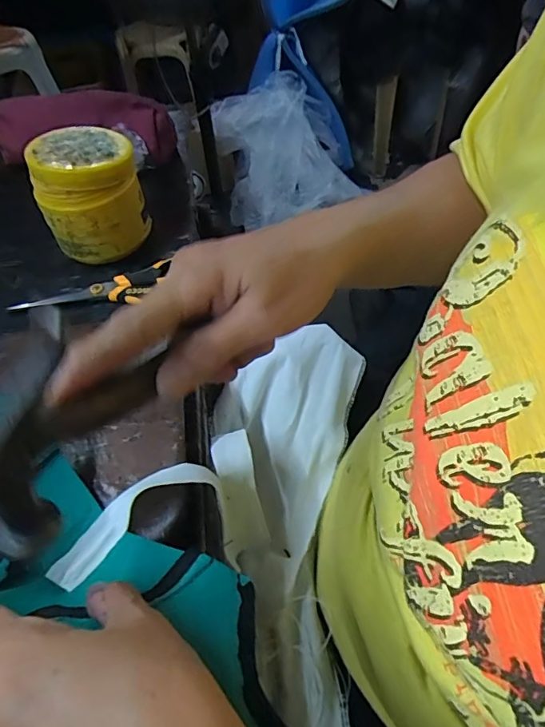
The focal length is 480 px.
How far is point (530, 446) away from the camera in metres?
0.178

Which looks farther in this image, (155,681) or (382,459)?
(382,459)

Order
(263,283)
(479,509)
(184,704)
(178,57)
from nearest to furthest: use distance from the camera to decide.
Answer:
(184,704) < (479,509) < (263,283) < (178,57)

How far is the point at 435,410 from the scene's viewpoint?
0.232m

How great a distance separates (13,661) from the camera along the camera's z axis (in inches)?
6.72

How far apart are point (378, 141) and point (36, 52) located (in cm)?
122.8

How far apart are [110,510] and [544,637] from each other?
0.235 meters

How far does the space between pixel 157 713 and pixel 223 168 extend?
5.463 ft

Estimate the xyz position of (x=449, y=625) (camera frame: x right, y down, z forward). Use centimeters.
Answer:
(7.3, 10.8, 19.8)

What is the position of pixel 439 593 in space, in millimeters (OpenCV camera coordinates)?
(71, 98, 206)

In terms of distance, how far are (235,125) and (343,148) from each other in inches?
16.10

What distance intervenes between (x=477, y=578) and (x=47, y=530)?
0.184 m

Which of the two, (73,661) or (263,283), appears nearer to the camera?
(73,661)

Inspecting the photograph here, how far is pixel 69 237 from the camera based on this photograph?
0.458 meters

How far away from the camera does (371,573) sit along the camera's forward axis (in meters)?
0.302

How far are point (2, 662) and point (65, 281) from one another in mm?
380

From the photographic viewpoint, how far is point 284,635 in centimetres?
34.6

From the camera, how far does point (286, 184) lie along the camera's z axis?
1515 millimetres

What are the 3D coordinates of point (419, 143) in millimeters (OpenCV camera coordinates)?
(555, -834, 1828)

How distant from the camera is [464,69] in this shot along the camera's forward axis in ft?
4.751

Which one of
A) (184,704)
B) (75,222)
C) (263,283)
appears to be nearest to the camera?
(184,704)

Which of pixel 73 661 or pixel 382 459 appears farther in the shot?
pixel 382 459

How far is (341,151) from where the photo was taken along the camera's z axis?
1.689 metres
